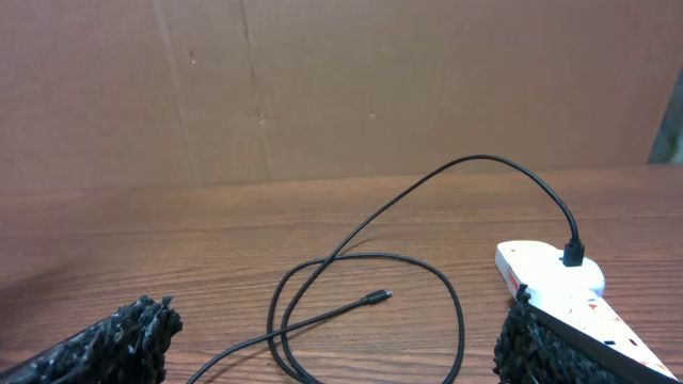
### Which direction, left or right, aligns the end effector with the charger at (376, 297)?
Right.

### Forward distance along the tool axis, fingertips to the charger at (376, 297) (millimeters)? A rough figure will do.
203 mm.

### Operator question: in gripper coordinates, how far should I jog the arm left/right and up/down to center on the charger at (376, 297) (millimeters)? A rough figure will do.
37 mm right, 173 mm down.

